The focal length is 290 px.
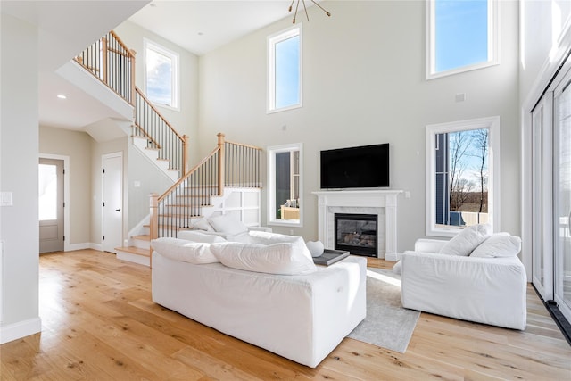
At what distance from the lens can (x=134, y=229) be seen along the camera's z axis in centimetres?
600

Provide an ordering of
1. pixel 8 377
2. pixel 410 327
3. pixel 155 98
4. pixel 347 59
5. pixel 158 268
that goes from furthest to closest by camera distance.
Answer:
pixel 155 98 → pixel 347 59 → pixel 158 268 → pixel 410 327 → pixel 8 377

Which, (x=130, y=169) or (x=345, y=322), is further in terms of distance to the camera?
(x=130, y=169)

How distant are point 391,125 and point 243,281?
4180 mm

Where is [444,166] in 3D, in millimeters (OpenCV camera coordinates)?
(2663, -403, 4859)

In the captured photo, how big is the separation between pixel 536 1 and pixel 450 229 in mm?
3155

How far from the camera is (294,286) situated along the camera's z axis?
202cm

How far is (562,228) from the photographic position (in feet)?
9.36

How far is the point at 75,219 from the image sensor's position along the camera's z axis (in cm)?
664

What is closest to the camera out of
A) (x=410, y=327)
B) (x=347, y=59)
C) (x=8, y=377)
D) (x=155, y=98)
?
(x=8, y=377)

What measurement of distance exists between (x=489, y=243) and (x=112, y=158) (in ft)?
22.4

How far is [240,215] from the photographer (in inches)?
251

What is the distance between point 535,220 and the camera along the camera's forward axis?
3701 millimetres

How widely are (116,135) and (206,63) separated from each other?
11.5 feet

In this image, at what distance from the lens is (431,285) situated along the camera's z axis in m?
2.86

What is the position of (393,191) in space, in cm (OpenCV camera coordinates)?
(190, 2, 510)

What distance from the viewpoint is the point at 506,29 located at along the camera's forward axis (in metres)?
4.28

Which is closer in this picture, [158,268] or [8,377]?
[8,377]

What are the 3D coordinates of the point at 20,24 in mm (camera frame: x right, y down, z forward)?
(-2344, -1466, 2566)

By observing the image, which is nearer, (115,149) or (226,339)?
(226,339)

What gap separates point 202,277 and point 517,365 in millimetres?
2476

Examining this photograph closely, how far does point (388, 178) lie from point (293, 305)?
12.6ft

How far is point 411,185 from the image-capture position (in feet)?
16.5
